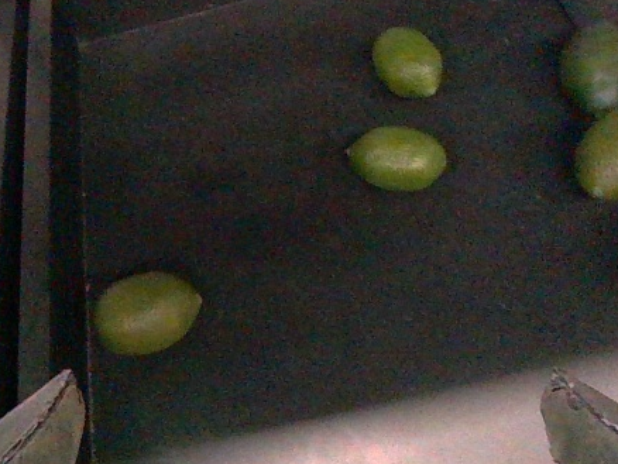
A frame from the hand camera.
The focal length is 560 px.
4 cm wide hole, the avocado pass or not
Return a boolean.
False
Give me the depth of the avocado. Report lengths in centimeters.
Approximately 42.6 cm.
